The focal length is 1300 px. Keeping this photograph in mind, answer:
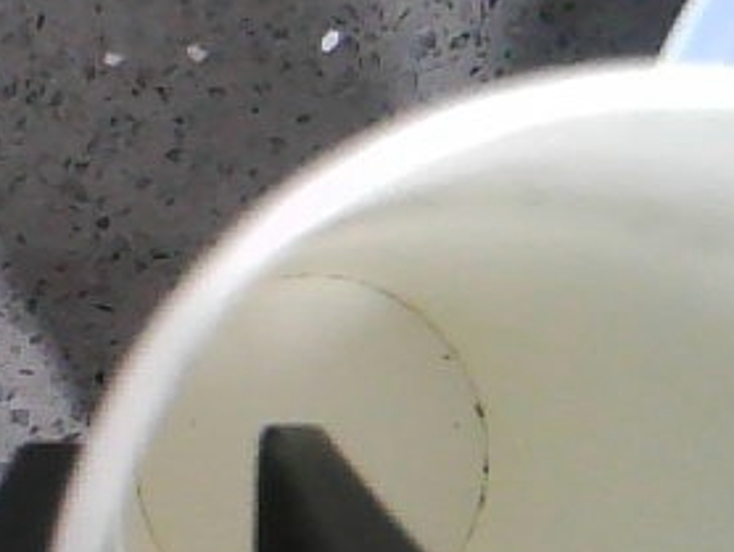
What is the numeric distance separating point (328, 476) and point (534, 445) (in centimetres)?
9.0

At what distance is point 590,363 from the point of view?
0.550 ft

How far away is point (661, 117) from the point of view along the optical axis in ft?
0.321

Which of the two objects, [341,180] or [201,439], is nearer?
[341,180]

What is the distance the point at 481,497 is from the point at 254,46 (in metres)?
0.082

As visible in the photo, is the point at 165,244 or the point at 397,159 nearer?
the point at 397,159

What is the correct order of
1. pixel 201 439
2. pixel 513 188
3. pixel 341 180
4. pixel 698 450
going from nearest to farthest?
pixel 341 180
pixel 513 188
pixel 698 450
pixel 201 439

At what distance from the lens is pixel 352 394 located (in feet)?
0.701

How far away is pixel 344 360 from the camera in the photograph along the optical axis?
21.3cm

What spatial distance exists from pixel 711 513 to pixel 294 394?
0.258 ft

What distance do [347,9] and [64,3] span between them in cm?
4.8

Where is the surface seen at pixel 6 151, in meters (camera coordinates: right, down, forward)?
(-0.059, -0.020, 0.210)

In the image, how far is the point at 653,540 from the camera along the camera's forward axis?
159 millimetres

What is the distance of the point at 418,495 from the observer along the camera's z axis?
0.707 ft

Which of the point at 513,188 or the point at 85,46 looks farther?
the point at 85,46

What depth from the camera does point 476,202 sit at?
0.137 metres

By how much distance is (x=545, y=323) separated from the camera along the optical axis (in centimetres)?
17.1

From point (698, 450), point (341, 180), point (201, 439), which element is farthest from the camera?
point (201, 439)

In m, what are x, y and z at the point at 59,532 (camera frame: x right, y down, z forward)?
(-0.022, 0.018, 0.093)

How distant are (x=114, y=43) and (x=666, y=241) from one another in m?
0.112

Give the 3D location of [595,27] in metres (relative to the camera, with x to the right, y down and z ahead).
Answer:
(0.038, -0.042, 0.229)

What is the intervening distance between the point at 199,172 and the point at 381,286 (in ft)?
0.118

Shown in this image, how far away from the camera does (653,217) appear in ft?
0.422
